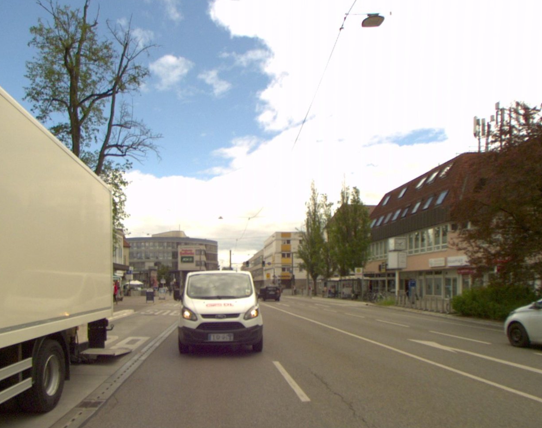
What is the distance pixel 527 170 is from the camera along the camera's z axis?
1523 centimetres

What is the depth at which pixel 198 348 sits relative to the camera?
811cm

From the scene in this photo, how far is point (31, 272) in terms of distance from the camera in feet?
13.5

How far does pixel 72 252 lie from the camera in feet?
17.9

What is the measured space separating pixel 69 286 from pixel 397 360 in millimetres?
6855

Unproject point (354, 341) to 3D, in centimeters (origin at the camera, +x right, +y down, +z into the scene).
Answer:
(234, 371, 1159)

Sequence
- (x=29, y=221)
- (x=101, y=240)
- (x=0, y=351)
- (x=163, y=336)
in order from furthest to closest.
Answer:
1. (x=163, y=336)
2. (x=101, y=240)
3. (x=29, y=221)
4. (x=0, y=351)

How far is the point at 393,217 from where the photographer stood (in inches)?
1970

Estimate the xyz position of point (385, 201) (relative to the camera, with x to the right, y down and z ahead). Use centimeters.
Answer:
(1459, -116, 5756)

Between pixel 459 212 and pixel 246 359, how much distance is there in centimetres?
1239

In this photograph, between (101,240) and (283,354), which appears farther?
(283,354)

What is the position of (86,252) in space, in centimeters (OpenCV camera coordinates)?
(-293, 58, 602)

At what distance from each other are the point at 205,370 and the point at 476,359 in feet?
19.8

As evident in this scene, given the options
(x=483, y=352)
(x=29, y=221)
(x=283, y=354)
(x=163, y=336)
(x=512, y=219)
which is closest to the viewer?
(x=29, y=221)

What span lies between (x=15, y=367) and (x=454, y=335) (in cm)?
1389

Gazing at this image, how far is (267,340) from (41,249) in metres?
8.55

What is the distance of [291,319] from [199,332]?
37.5 ft

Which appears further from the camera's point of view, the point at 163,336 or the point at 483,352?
the point at 163,336

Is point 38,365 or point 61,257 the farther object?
point 61,257

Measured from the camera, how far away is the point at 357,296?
1825 inches

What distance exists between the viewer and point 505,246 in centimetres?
1846

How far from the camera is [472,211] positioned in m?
18.4

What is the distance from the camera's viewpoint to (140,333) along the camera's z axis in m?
13.1
